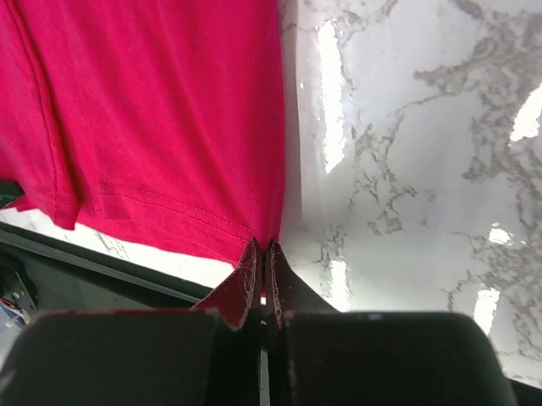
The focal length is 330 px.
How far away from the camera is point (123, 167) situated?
17.6 cm

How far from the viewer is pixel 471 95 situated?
0.092 metres

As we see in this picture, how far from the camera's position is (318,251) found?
0.470 ft

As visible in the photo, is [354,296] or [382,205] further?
[354,296]

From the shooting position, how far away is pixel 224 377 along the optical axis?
4.5 centimetres

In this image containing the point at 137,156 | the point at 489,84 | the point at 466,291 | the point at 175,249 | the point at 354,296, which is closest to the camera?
the point at 489,84

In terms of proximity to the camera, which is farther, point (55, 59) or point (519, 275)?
point (55, 59)

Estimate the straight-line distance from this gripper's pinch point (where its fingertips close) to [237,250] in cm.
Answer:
1.6

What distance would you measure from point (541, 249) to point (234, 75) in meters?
0.114

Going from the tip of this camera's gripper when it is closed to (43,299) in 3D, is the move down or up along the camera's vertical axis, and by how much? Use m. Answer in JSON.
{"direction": "down", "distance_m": 0.082}

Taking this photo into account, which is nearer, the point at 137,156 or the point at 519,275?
the point at 519,275

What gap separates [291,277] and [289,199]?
0.046m

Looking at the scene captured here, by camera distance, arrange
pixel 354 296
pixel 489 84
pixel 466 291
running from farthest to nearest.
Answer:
pixel 354 296 → pixel 466 291 → pixel 489 84

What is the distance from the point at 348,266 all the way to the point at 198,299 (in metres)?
0.111

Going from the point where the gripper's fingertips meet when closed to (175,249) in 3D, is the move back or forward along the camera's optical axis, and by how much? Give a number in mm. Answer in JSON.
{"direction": "forward", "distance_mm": 40}

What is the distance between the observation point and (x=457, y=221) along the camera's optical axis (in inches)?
4.28

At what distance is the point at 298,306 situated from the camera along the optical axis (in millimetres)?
79

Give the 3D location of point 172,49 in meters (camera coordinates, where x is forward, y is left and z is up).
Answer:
(0.126, 0.037, 0.059)

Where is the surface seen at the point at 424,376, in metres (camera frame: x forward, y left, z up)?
(0.030, -0.014, -0.016)

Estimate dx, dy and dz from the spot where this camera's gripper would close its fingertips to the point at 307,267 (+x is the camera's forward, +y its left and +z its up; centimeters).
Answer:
(0.2, -1.9, -0.8)

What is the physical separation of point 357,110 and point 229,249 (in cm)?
8.9

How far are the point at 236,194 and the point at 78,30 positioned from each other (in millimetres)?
103

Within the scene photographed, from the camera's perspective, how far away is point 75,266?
28.4 cm

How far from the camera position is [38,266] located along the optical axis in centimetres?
31.9

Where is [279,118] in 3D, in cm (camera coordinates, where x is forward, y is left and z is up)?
(12.1, -0.3, 3.1)

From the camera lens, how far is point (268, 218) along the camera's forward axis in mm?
134

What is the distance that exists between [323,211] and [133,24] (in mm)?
108
